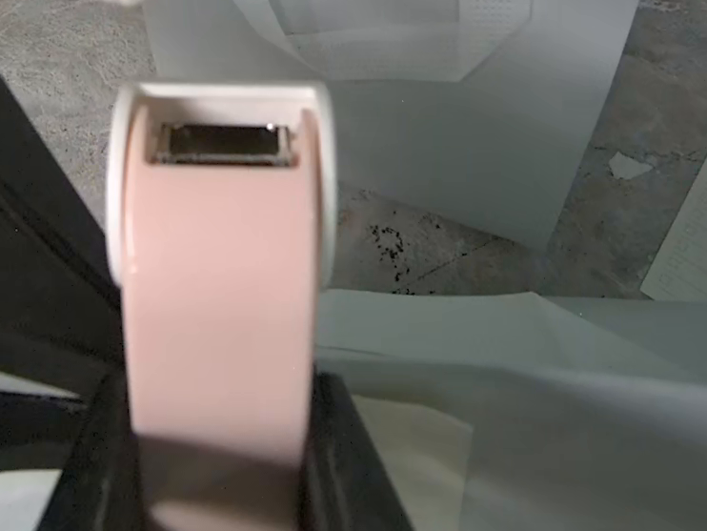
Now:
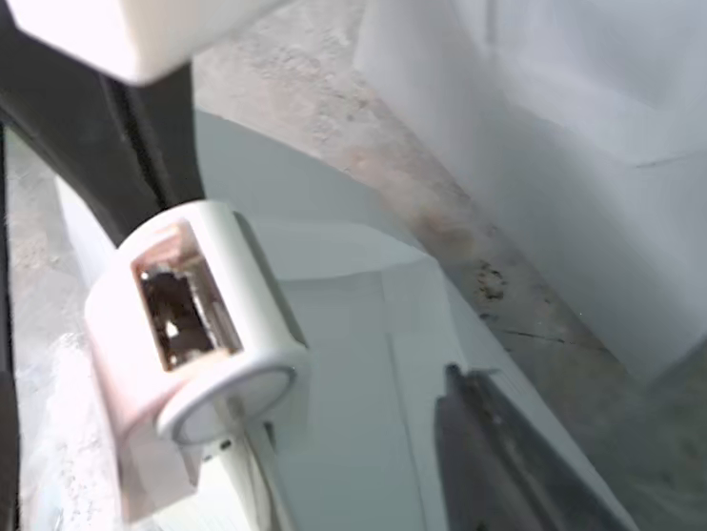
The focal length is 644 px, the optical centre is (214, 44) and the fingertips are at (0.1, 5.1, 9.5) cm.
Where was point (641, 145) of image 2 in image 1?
[458, 60]
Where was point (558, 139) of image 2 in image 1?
[388, 91]
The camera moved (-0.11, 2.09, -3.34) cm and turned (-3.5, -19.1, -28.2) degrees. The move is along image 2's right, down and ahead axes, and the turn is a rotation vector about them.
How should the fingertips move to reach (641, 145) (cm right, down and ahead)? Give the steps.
Same point in image 1: (458, 60)
Lens distortion: small
Corrected for the turn = (458, 60) rotated by (3.5, 19.1, 28.2) degrees = (701, 216)
Disparity in y = 216 - 145 = 71 px
Pixels from centre = 216 - 44 = 172 px
Depth = (focal length * move down - pixels from centre * move ahead) / disparity = (644 * 2.09 - 172 * (-3.34)) / 71 = (1345.96 - (-574.48)) / 71 = 1920.44 / 71 = 27.0 cm
Right of the camera ~ 17.9 cm
Down from the camera ~ 4.0 cm
From the fingertips = (right, down, depth) - fingertips = (17.9, 4.0, 27.0) - (0.1, 5.1, 9.5) = (17.8, -1.1, 17.5) cm
Between the fingers? no
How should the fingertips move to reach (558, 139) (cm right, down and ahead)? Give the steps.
Same point in image 1: (388, 91)
Lens distortion: small
Corrected for the turn = (388, 91) rotated by (3.5, 19.1, 28.2) degrees = (597, 202)
Disparity in y = 202 - 139 = 63 px
Pixels from centre = 202 - 44 = 158 px
Depth = (focal length * move down - pixels from centre * move ahead) / disparity = (644 * 2.09 - 158 * (-3.34)) / 63 = (1345.96 - (-527.72)) / 63 = 1873.68 / 63 = 29.7 cm
Right of the camera ~ 15.8 cm
Down from the camera ~ 4.1 cm
From the fingertips = (right, down, depth) - fingertips = (15.8, 4.1, 29.7) - (0.1, 5.1, 9.5) = (15.7, -1.0, 20.2) cm
Between the fingers? no
